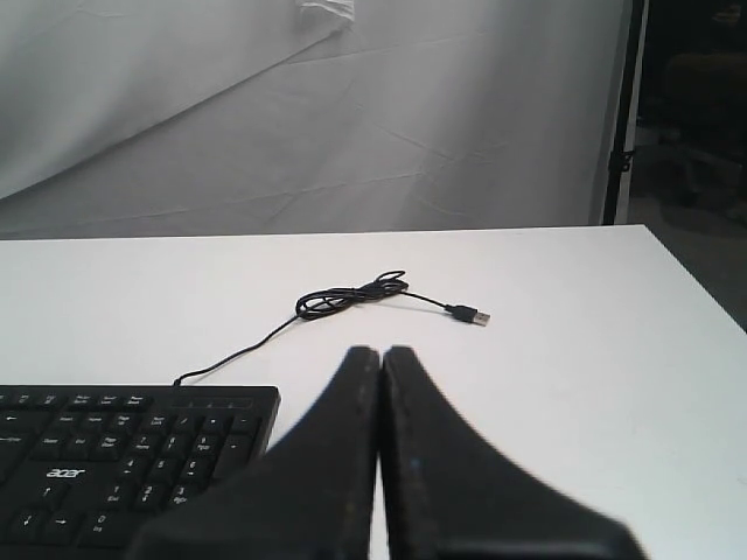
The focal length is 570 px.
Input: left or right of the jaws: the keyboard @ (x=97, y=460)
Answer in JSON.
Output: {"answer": "left"}
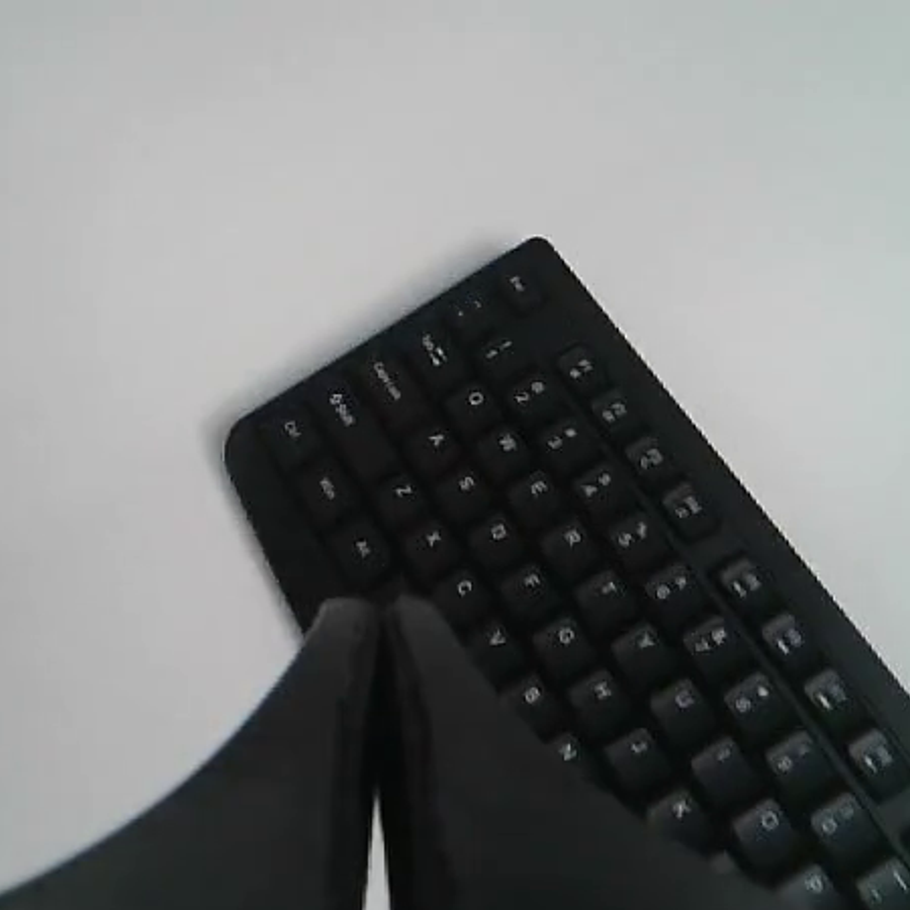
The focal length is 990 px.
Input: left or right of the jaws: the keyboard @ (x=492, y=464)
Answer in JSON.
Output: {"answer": "right"}
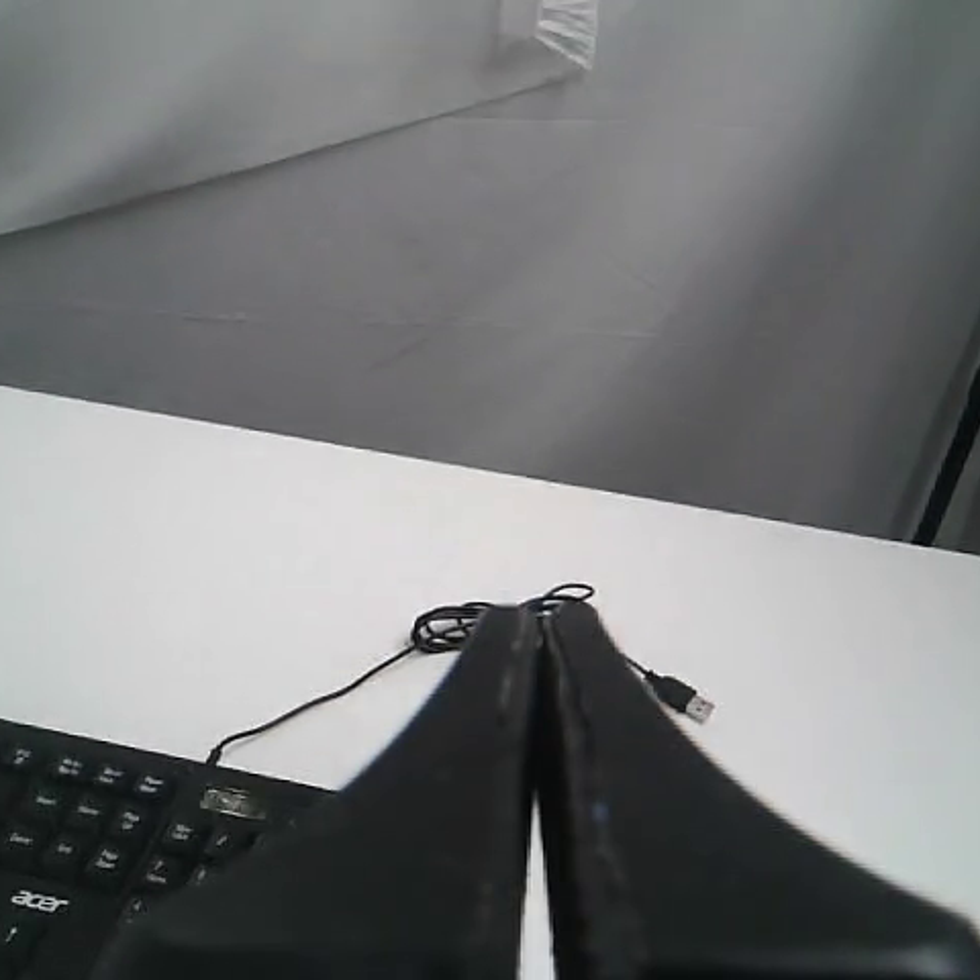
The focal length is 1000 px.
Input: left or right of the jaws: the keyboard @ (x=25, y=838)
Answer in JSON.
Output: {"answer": "left"}
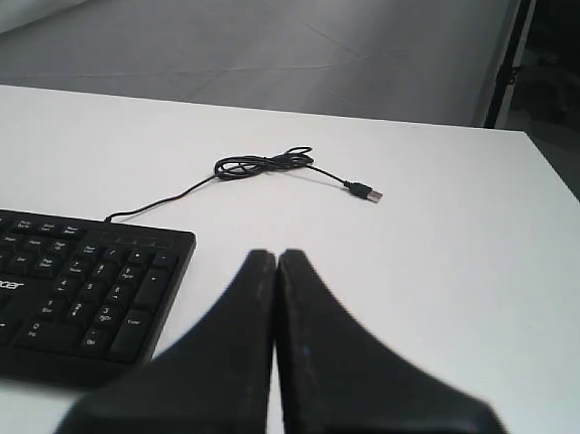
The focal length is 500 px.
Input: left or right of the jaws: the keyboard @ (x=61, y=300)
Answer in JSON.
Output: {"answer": "left"}
